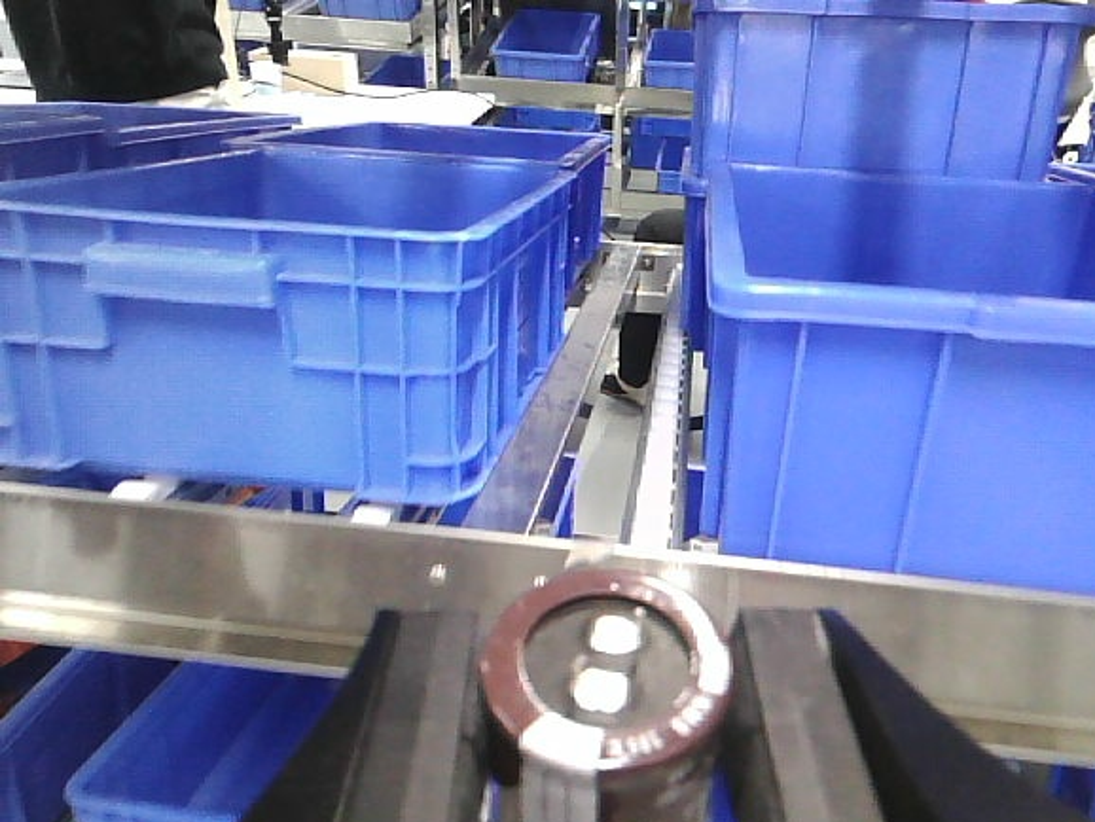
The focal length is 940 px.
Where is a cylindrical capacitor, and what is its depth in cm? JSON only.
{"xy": [603, 667], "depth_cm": 10.1}
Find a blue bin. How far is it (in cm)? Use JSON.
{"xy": [292, 317], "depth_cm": 50.2}
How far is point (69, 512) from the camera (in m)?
0.53
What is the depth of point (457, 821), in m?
0.08
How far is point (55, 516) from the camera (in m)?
0.53
